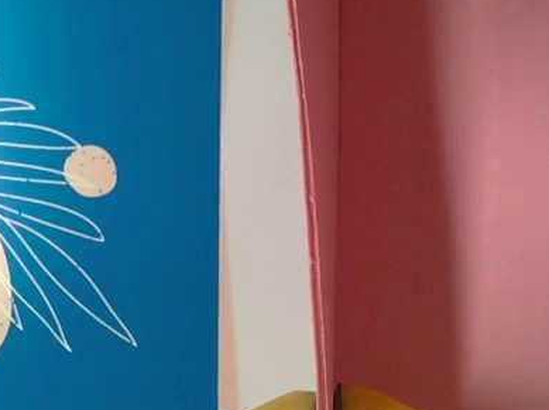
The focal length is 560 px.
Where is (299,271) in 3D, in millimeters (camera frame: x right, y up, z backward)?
(19, -49, -411)

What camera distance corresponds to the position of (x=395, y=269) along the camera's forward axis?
0.114 meters

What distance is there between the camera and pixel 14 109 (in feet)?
1.279

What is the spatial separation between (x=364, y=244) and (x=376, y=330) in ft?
0.059

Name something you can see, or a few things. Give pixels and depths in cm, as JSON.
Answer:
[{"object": "paper box", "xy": [546, 231], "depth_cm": 10.7}]

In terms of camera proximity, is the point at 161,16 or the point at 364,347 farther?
the point at 161,16

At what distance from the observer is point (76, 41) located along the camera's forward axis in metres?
0.384

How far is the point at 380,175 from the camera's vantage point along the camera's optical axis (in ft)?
0.380

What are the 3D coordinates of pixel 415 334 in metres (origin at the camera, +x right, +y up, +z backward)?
(0.029, -0.027, -0.112)

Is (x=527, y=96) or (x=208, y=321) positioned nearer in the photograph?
(x=527, y=96)

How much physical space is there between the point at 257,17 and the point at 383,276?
306 mm

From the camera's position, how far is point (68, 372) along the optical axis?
422mm

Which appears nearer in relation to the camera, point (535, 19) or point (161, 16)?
point (535, 19)

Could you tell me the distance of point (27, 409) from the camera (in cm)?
42.6

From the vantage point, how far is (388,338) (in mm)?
113

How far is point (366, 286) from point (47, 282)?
348 millimetres

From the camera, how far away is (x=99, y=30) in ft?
1.257

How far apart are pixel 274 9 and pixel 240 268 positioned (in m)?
0.185
